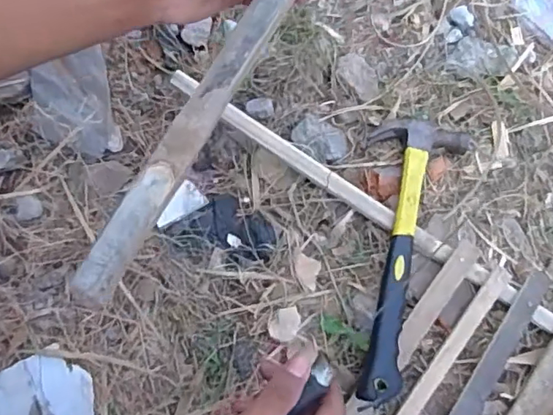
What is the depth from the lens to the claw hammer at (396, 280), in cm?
47.4
